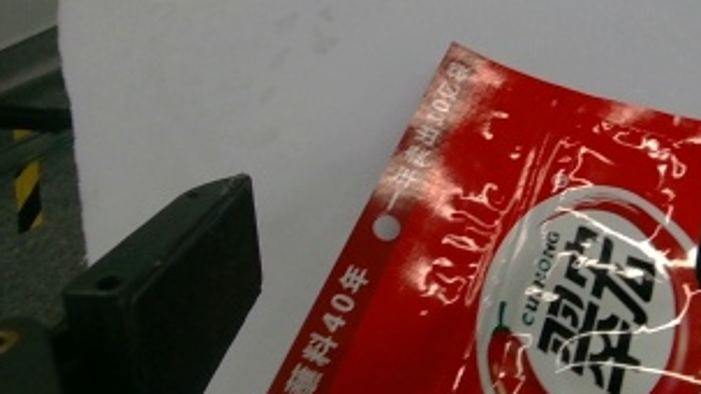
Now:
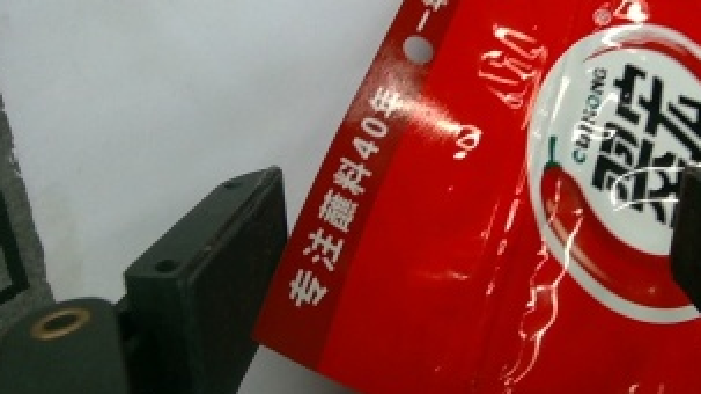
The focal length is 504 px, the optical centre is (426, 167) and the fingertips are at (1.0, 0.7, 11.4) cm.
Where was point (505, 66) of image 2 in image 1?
[465, 235]
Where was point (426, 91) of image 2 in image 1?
[391, 266]
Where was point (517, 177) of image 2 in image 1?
[466, 342]
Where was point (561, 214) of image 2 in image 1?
[504, 377]
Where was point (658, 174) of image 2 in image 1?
[600, 338]
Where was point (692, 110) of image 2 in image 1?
[639, 271]
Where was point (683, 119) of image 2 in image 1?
[629, 281]
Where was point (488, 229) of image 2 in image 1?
out of view
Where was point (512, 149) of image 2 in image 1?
[464, 316]
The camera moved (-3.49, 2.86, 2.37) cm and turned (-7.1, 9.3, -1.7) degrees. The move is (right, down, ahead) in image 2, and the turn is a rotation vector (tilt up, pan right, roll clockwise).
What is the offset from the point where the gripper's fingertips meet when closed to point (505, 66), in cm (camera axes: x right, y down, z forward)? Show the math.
Same point in image 1: (465, 235)
Lens distortion: small
With the camera's turn undone = (465, 235) rotated by (7.1, -9.3, 1.7) degrees = (382, 172)
Parallax in x = 382 − 505 = -123 px
Pixels from centre = 382 − 426 = -44 px
Depth = (focal length × move right − pixels from centre × move ahead) / parallax = (504 × (-3.49) − (-44) × 2.37) / (-123) = (-1758.96 − (-104.28)) / (-123) = -1654.68 / (-123) = 13.5 cm
Right of the camera = (x − centre x) × depth / focal length = (505 − 426) × 13.5 / 504 = 2.1 cm
Down from the camera = (y − centre y) × depth / focal length = (66 − 167) × 13.5 / 504 = -2.7 cm
Offset = (right, down, depth) − fingertips = (2.1, -2.7, 13.5) − (1.0, 0.7, 11.4) = (1.1, -3.4, 2.1) cm
Would the fingertips close on that exact spot? no
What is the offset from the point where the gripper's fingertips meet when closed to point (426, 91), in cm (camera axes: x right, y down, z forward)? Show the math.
Same point in image 1: (391, 266)
Lens distortion: small
With the camera's turn undone = (391, 266) rotated by (7.1, -9.3, 1.7) degrees = (306, 202)
Parallax in x = 306 − 426 = -120 px
Pixels from centre = 306 − 426 = -120 px
Depth = (focal length × move right − pixels from centre × move ahead) / parallax = (504 × (-3.49) − (-120) × 2.37) / (-120) = (-1758.96 − (-284.4)) / (-120) = -1474.56 / (-120) = 12.3 cm
Right of the camera = (x − centre x) × depth / focal length = (426 − 426) × 12.3 / 504 = 0.0 cm
Down from the camera = (y − centre y) × depth / focal length = (91 − 167) × 12.3 / 504 = -1.9 cm
Offset = (right, down, depth) − fingertips = (0.0, -1.9, 12.3) − (1.0, 0.7, 11.4) = (-1.0, -2.6, 0.9) cm
Would the fingertips close on that exact spot? no
